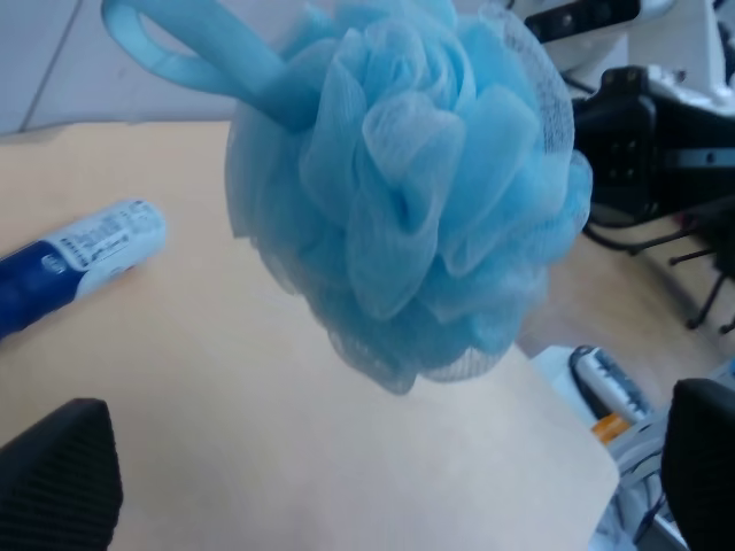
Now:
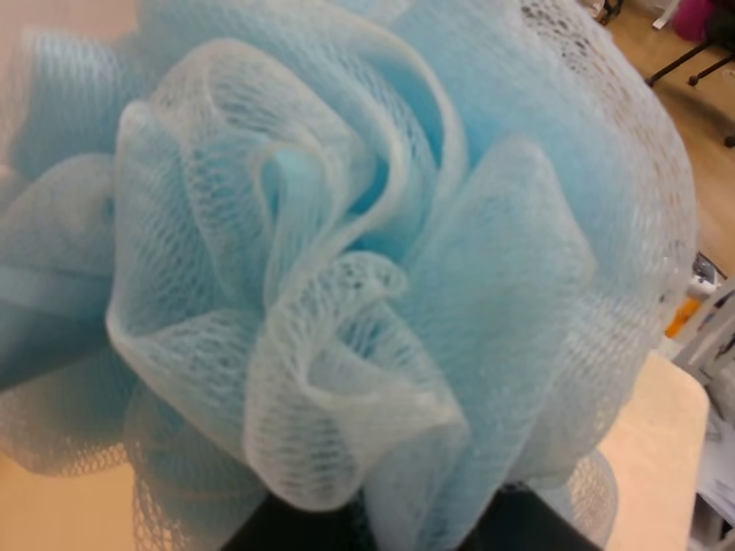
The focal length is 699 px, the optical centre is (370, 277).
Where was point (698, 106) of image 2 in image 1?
[671, 284]
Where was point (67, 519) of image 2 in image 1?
[125, 359]
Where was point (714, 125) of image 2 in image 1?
[680, 305]
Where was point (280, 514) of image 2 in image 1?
on the gripper
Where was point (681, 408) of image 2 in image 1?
[598, 473]
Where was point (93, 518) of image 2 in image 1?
[144, 366]
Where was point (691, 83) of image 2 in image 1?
[670, 262]
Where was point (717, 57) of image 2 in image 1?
[696, 247]
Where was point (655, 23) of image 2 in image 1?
hidden
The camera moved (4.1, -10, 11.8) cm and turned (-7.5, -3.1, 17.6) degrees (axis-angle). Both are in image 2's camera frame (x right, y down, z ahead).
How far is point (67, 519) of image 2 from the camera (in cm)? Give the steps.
In image 1: (125, 359)
Lens distortion: small
With the camera's turn undone = (125, 359) rotated by (7.5, 3.1, -17.6) degrees = (190, 330)
Shift in y = 330 - 519 = -189 px
Pixels from centre = 330 - 277 = 53 px
Depth = (focal length * move down - pixels from centre * move ahead) / shift = (699 * (-10) - 53 * 11.8) / (-189) = (-6990 - 625.4) / (-189) = -7615.4 / (-189) = 40.3 cm
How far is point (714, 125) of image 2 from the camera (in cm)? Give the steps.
In image 1: (680, 305)
Lens distortion: small
With the camera's turn undone = (680, 305) rotated by (7.5, 3.1, -17.6) degrees = (710, 109)
Shift in y = 109 - 125 = -16 px
Pixels from centre = 109 - 277 = -168 px
Depth = (focal length * move down - pixels from centre * move ahead) / shift = (699 * (-10) - (-168) * 11.8) / (-16) = (-6990 - (-1982.4)) / (-16) = -5007.6 / (-16) = 313.0 cm
